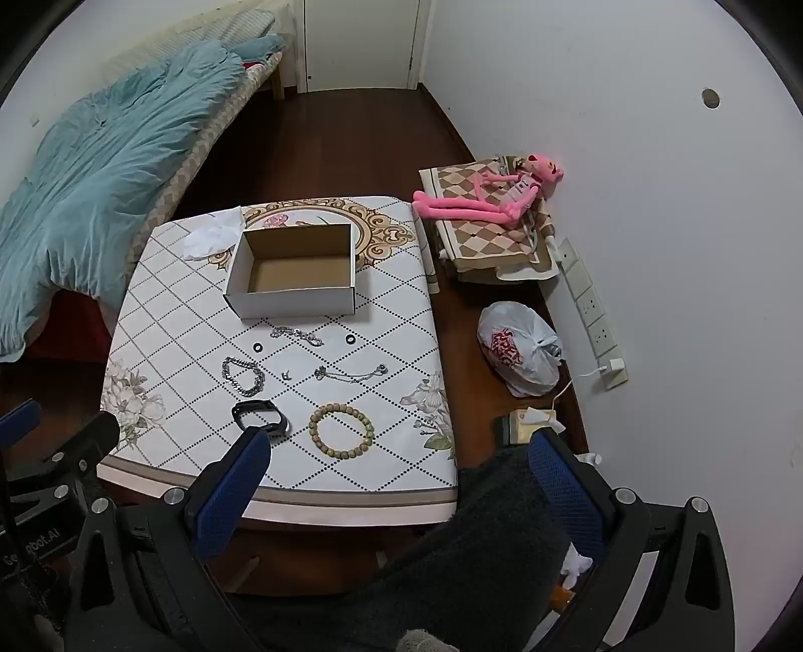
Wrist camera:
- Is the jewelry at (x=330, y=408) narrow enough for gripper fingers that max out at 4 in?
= Yes.
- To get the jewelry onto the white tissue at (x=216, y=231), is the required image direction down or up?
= up
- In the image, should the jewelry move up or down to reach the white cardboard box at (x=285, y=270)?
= up
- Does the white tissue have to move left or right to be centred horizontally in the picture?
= right
